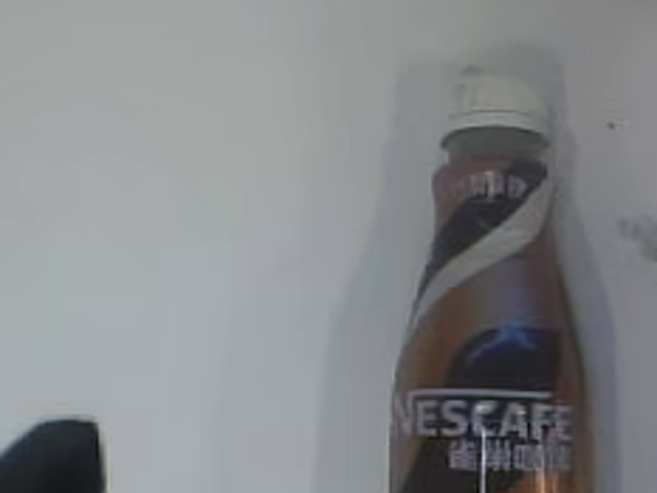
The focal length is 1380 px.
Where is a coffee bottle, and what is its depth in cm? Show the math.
Location: (492, 398)
Endpoints: (398, 364), (585, 364)
Size in the image = 585 - 398 = 187 px
Physical size ≈ 5.2 cm
Distance from the camera = focal length * physical size / size in the image = 1380 * 5.2 / 187 = 38.4 cm
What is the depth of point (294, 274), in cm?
43.4
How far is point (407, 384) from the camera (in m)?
0.39
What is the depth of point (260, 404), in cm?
42.6
